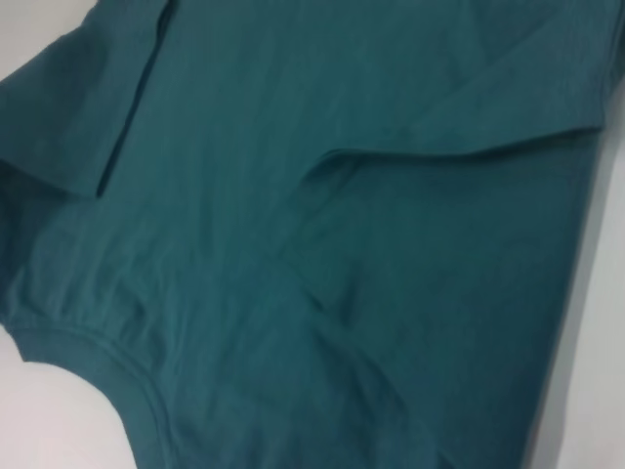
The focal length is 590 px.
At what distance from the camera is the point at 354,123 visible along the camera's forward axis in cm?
30.9

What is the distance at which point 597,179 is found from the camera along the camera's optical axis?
0.238 meters

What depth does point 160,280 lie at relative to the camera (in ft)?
1.168

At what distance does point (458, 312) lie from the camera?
245 mm

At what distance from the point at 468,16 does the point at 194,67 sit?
202 mm

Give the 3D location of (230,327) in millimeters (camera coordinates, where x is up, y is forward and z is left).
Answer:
(-48, 311, 46)

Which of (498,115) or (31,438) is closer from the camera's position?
(498,115)

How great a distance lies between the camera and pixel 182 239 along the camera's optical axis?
0.359 m

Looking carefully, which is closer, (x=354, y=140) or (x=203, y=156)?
(x=354, y=140)

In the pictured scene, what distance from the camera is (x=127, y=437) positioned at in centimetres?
32.8

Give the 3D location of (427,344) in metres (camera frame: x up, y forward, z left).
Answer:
(-0.045, 0.247, -0.045)

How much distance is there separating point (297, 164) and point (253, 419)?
13.4 cm

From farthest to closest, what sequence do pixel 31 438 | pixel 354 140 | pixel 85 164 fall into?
pixel 85 164 > pixel 31 438 > pixel 354 140

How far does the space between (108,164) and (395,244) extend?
0.251 meters

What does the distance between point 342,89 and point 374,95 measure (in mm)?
23

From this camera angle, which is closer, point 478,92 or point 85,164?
point 478,92

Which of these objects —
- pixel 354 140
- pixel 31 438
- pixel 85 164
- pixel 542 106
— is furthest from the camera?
pixel 85 164

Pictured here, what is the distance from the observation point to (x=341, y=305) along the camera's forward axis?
27.5cm

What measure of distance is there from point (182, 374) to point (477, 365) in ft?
0.532

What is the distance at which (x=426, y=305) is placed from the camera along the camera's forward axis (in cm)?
25.4

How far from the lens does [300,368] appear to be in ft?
0.903

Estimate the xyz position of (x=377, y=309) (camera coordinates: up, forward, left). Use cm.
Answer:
(-3.3, 26.6, -2.7)
